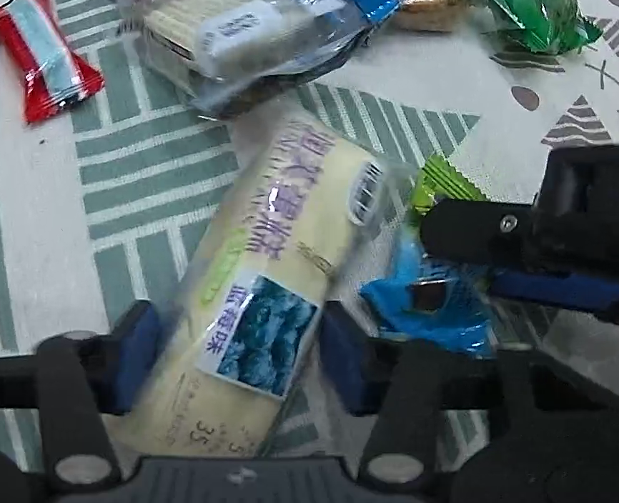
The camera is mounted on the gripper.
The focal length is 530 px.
Q1. At what distance from the camera does the cream packet near (272,274) appear (cm)? Digits only. Not visible? Then just say 'can't see it'.
A1. 13.6

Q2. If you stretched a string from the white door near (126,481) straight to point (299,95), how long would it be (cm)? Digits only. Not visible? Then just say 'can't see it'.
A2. can't see it

